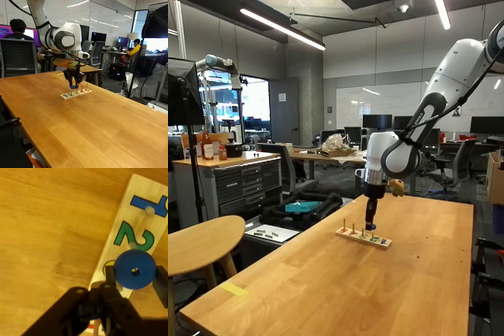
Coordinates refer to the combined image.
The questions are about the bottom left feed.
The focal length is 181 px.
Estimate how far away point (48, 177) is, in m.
0.18
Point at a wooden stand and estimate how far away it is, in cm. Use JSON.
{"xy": [143, 186], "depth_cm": 17.9}
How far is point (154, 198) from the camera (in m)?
0.18
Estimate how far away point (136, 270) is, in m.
0.16
